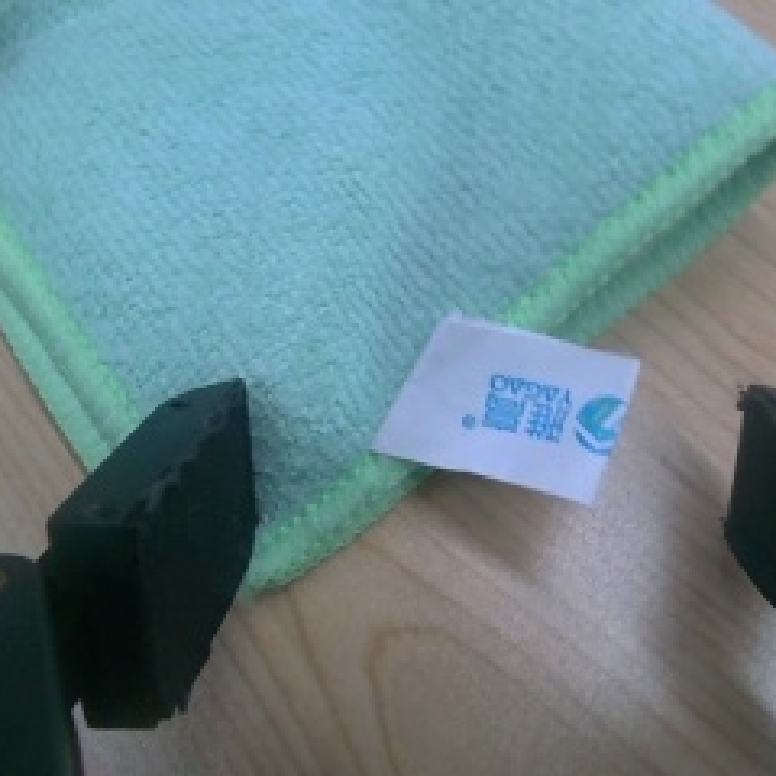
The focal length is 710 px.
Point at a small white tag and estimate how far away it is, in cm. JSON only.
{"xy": [512, 402], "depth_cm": 10.4}
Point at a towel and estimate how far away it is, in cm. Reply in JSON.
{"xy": [240, 182], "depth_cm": 12.4}
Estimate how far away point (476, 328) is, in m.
0.108
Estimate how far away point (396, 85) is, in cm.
12.3
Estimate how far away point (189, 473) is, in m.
0.073
